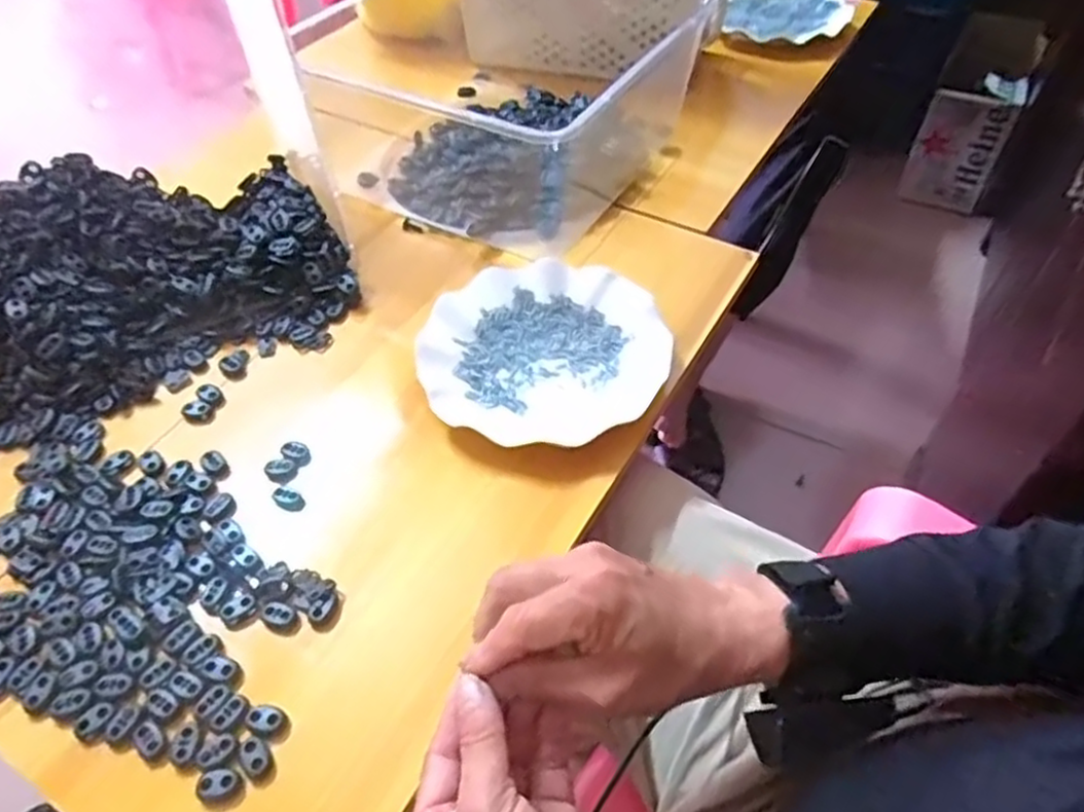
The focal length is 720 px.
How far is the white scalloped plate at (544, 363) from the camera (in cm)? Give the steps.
Endpoints: (415, 352), (672, 352)
Real span ~ 19.4 cm
Span in the image = 672 - 415 = 257 px
Distance = focal length * real span / span in the image = 720 * 19.4 / 257 = 54.4 cm
